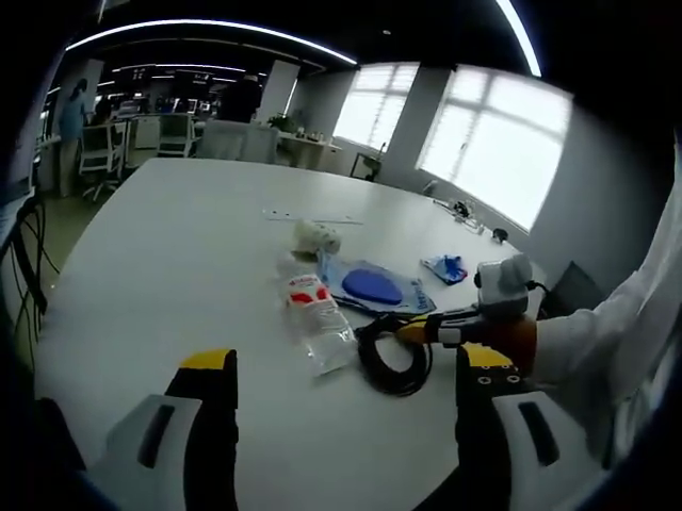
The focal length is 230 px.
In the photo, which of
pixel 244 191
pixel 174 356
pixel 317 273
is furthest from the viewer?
pixel 244 191

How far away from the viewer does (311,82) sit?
5130mm

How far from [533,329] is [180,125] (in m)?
2.897

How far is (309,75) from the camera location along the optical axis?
16.163ft

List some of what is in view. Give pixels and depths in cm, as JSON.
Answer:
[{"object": "packet", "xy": [373, 287], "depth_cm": 38.5}, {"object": "coil", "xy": [392, 357], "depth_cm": 27.7}, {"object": "white table", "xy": [182, 244], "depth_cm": 31.8}]

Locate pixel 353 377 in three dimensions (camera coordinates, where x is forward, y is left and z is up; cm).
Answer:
(23.5, -0.7, -14.7)

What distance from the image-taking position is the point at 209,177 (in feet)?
2.044

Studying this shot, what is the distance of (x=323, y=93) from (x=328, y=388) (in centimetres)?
614.9

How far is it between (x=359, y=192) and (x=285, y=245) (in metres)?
0.673

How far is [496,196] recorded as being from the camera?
80.40 inches

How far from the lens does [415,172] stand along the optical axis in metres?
2.874

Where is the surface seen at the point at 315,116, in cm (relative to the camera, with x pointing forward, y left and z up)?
(491.2, 78.5, 344.0)

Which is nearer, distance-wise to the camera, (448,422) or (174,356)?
(174,356)

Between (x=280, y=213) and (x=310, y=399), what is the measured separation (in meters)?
0.455

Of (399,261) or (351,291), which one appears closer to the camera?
(351,291)

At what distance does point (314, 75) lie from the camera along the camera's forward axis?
4.950 m

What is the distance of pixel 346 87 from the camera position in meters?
3.953

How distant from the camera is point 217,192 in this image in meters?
0.542
